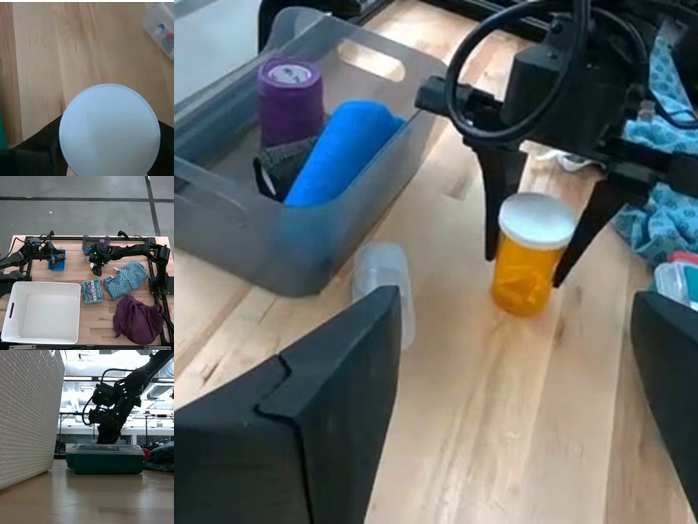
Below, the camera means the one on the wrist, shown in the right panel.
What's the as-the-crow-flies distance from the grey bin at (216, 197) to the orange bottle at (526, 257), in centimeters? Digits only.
17.0
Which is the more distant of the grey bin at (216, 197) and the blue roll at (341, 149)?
blue roll
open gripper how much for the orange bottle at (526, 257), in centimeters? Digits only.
3.8
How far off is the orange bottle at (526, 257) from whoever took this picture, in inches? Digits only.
12.4
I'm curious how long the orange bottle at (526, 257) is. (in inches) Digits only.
3.1
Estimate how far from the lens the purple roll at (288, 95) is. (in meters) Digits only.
0.378
